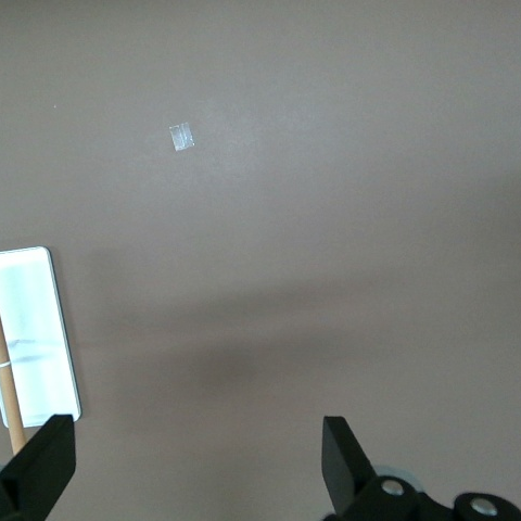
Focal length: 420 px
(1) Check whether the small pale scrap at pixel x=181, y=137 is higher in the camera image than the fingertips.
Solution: Yes
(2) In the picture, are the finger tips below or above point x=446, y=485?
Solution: Above
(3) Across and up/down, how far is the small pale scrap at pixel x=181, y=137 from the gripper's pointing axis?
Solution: 4.6 centimeters to the left, 18.9 centimeters up
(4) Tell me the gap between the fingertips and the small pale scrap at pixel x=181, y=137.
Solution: About 42.2 centimeters
